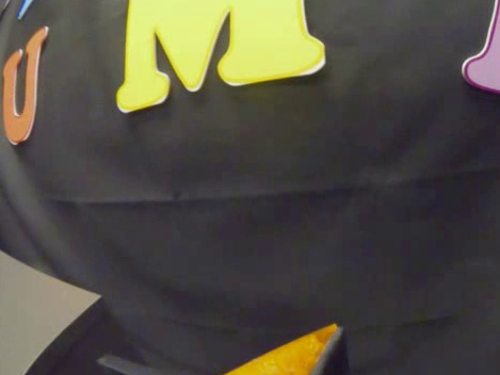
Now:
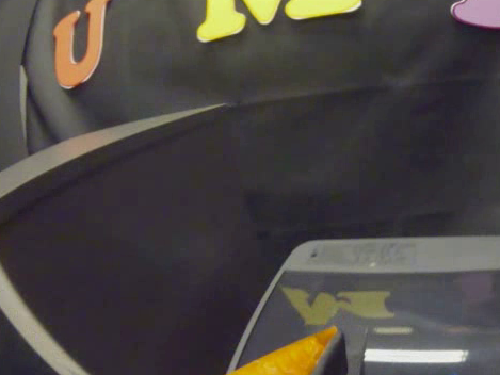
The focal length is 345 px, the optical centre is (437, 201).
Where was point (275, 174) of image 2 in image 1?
[233, 283]
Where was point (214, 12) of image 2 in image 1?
[134, 70]
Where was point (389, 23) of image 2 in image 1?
[372, 88]
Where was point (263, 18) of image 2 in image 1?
[191, 82]
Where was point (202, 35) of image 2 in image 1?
[121, 103]
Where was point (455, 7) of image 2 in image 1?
[469, 64]
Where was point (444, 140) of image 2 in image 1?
[445, 248]
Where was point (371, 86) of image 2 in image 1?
[345, 182]
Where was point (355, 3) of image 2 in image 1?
[316, 61]
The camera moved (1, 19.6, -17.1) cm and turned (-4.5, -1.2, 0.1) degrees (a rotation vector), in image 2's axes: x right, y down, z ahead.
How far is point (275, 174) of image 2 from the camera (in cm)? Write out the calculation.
Match in image 1: (233, 283)
Lens distortion: too large to triangulate
Estimated depth ≈ 70.6 cm
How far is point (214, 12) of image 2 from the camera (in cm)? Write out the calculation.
Match in image 1: (134, 70)
Lens distortion: too large to triangulate
Estimated depth ≈ 48.0 cm
